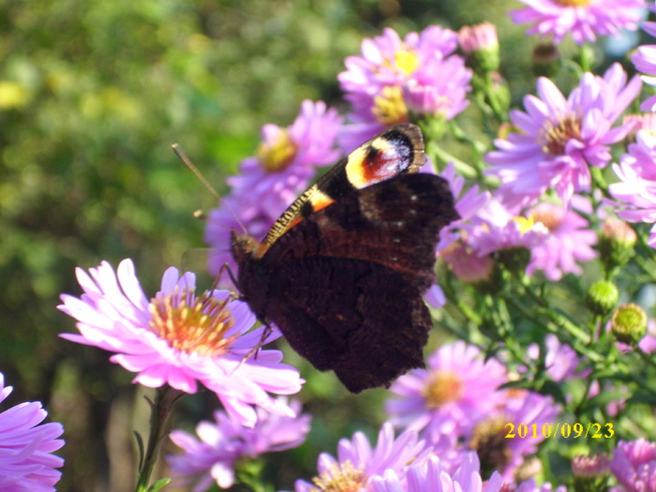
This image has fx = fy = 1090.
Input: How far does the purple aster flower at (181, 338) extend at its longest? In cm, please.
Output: about 3.4 centimetres
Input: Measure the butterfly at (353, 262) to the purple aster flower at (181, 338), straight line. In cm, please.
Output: about 2.8 centimetres
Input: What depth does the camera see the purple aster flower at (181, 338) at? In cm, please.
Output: about 15.1 centimetres
